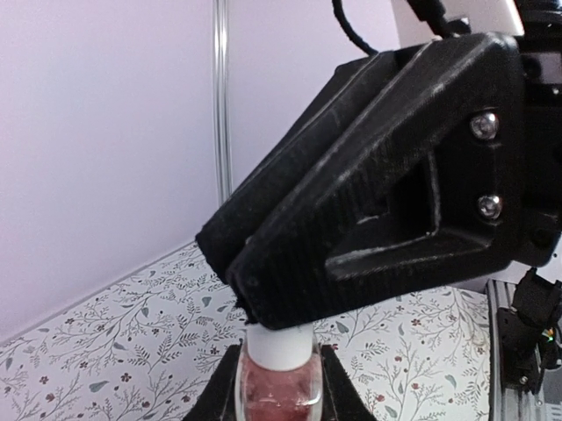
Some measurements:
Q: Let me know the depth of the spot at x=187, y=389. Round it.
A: Around 34 cm
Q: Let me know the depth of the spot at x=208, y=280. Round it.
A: Around 60 cm
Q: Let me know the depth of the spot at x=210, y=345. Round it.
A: Around 43 cm
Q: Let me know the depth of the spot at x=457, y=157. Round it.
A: Around 7 cm
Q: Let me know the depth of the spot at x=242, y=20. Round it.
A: Around 68 cm
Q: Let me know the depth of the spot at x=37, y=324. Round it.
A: Around 41 cm
